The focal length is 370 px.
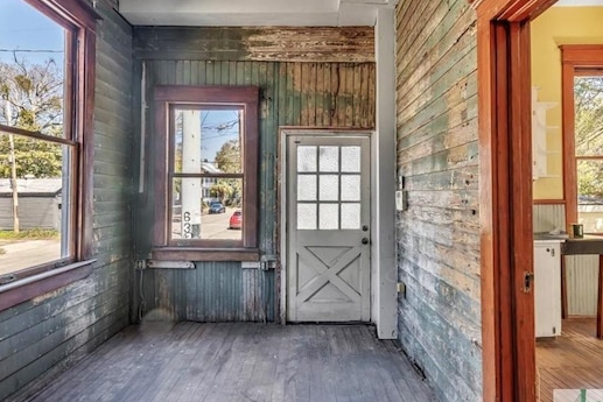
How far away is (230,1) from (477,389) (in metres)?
3.69

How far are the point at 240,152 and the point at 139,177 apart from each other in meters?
1.09

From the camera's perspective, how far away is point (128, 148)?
3792 millimetres

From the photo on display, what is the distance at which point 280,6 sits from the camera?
3.52 metres

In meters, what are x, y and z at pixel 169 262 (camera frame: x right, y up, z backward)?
(-1.38, -0.64, -3.89)

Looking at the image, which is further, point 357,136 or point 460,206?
point 357,136

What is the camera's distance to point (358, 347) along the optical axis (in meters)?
3.28

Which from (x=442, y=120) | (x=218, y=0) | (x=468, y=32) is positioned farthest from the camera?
(x=218, y=0)

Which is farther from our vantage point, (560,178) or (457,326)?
(560,178)

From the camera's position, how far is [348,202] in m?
3.96

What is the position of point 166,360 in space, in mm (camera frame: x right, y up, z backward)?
(-1079, -1273, -2983)

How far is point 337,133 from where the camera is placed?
3916 mm

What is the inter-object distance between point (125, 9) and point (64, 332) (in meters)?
2.94

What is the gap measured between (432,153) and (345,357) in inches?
70.2

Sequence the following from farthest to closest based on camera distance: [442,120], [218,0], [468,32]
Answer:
[218,0]
[442,120]
[468,32]

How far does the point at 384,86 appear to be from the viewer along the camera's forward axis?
3.48 meters

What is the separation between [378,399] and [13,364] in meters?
2.29

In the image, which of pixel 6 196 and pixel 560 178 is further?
pixel 560 178

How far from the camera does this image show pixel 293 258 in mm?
3960

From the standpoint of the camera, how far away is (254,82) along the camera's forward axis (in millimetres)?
3879

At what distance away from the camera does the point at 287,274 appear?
3944 millimetres

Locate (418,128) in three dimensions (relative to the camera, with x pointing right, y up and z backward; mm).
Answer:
(904, 562, -2850)

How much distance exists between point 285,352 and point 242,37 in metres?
3.13
